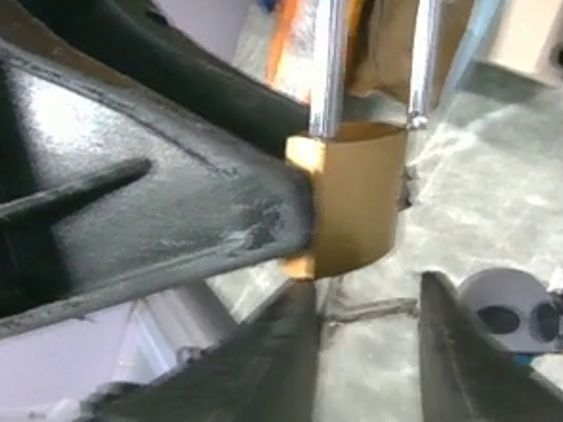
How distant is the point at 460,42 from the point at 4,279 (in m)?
0.337

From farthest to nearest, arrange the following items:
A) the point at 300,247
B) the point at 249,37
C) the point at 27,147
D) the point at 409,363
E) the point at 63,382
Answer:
the point at 63,382 → the point at 249,37 → the point at 409,363 → the point at 27,147 → the point at 300,247

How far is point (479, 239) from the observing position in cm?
47.3

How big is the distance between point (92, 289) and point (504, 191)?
35.2cm

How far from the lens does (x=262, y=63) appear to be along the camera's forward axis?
774 millimetres

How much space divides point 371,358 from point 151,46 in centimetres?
40.9

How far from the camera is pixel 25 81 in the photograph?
160 mm

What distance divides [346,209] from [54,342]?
2.766ft

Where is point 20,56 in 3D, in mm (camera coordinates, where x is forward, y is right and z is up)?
(149, -49, 29)

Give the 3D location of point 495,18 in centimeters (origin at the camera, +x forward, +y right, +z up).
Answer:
(43.9, 12.9, 11.7)

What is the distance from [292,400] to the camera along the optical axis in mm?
114

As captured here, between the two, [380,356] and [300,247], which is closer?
[300,247]

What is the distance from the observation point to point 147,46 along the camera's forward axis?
181mm

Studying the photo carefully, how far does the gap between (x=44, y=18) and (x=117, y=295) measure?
85mm

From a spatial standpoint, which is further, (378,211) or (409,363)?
(409,363)

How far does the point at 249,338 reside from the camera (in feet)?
0.353

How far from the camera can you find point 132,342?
3.094 ft

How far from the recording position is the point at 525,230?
1.447ft

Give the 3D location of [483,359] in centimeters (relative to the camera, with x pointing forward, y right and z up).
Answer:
(9.4, 2.6, -1.9)

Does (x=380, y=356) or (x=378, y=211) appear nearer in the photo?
(x=378, y=211)

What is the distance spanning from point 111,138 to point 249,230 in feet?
0.115

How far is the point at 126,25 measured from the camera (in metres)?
0.184

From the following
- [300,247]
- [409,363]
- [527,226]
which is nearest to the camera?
[300,247]
